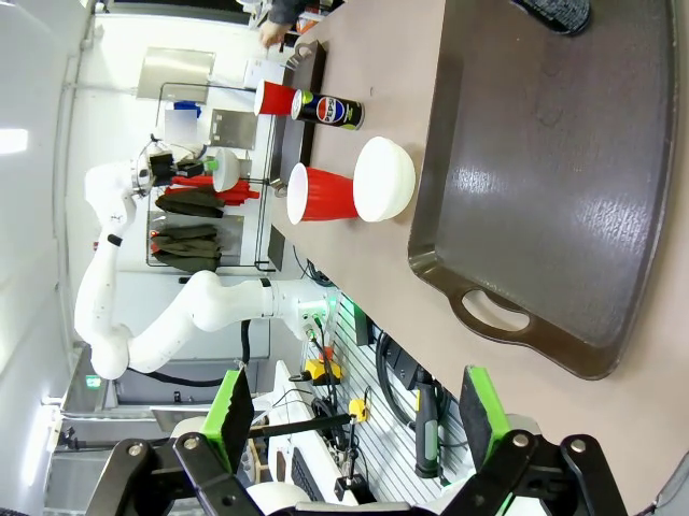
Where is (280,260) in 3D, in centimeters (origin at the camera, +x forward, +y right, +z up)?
(454.4, -76.5, 7.5)

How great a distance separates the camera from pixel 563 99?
0.278 meters

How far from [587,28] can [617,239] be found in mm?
182

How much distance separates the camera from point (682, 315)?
0.631ft

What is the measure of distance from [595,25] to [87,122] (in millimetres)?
4177

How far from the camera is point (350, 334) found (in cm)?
100.4

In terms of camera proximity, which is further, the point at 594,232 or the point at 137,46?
the point at 137,46

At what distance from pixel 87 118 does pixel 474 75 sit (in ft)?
13.217

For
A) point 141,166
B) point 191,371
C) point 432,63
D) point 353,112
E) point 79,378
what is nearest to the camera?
point 432,63

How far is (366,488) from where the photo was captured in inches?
34.38

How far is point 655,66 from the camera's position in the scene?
19.1cm

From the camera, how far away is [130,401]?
390.0 cm

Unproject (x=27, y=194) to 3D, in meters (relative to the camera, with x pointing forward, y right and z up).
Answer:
(2.398, -2.613, 0.601)

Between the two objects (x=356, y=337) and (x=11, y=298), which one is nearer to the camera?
(x=356, y=337)

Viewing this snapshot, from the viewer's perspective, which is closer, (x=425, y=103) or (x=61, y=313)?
(x=425, y=103)

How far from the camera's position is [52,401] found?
9.186 feet

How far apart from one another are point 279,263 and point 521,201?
435.7cm

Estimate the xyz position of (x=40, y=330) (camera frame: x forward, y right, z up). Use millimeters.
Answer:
(2780, -2816, -587)

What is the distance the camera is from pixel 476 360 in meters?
0.386

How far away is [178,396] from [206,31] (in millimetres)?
4089

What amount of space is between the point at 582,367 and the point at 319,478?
0.990 metres

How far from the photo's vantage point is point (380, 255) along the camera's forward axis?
0.578m

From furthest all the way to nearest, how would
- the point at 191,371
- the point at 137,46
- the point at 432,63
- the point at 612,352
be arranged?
the point at 191,371 → the point at 137,46 → the point at 432,63 → the point at 612,352
